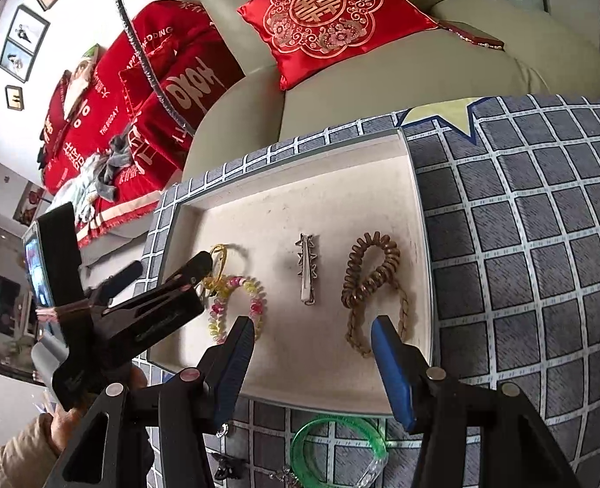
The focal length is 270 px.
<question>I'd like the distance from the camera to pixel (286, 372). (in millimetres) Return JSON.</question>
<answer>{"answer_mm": 201}</answer>
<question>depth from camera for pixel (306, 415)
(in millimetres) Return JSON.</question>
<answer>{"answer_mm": 181}</answer>
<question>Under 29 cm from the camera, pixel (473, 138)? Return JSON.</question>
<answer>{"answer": true}</answer>
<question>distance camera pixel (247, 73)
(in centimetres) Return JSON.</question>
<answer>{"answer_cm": 80.4}</answer>
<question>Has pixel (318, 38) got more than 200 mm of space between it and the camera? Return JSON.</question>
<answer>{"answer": true}</answer>
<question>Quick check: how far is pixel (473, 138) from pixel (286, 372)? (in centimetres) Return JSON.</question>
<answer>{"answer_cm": 26.2}</answer>
